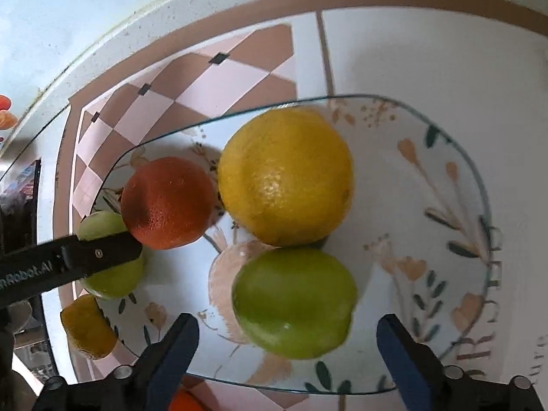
Is the yellow lemon at pixel (x=286, y=177)'s width under 9 centimetres?
Yes
Which is nearest the camera out of the yellow lemon at pixel (x=286, y=177) and the white floral bowl at pixel (x=419, y=255)?
yellow lemon
What is the distance between the yellow lemon at pixel (x=286, y=177) and the white floral bowl at pixel (x=419, y=255), measured point to point? Report lengths in centimetres. Digits only.
8.7
